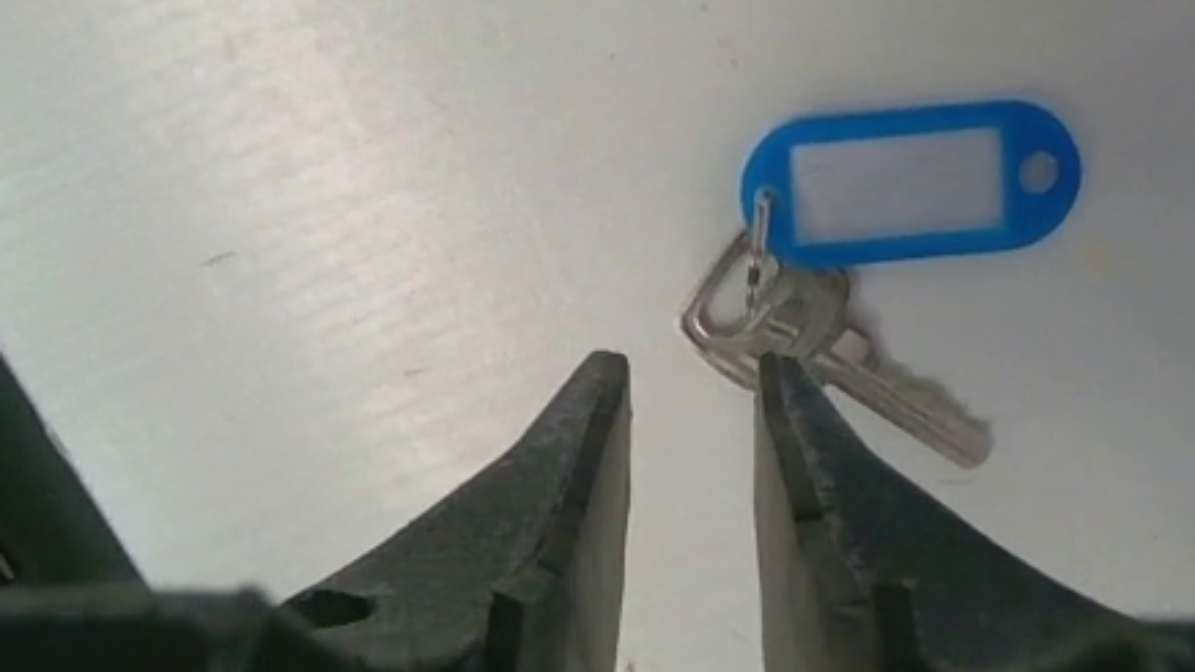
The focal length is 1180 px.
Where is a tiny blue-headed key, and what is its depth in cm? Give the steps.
Location: (914, 182)
Opposite edges: (741, 199), (1082, 166)
Apparent span = √((1082 − 741)² + (199 − 166)²) = 343 px
Physical span ≈ 4.9 cm
Distance = focal length × physical span ÷ apparent span = 1180 × 4.9 ÷ 343 = 16.9 cm
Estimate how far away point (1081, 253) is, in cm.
17.4
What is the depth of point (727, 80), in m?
0.168
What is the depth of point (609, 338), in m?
0.180
